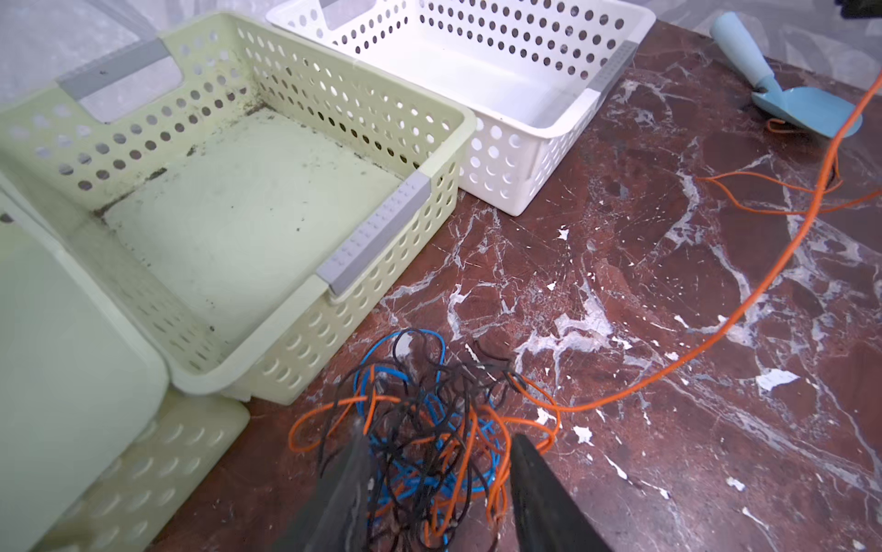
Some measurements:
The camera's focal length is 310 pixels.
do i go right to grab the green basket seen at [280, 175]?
no
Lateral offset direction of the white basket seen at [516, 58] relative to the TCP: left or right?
right
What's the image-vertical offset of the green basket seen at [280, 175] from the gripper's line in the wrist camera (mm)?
up 34 millimeters
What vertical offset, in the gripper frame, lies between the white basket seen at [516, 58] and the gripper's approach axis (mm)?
up 136 millimeters
